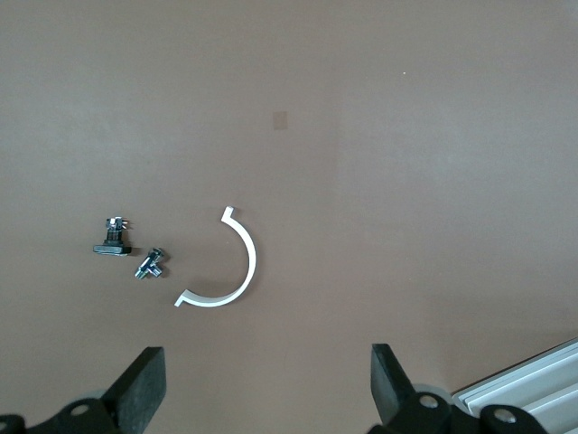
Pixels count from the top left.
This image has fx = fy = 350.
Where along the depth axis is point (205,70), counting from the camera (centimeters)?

Its depth is about 57.5 cm.

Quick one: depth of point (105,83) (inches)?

About 23.0 in from the camera.

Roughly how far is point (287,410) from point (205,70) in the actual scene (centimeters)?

About 60.7 cm, straight-line.

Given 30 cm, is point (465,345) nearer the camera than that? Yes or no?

No

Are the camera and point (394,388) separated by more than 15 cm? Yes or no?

No

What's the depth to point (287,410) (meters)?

I'd say 0.628 m.

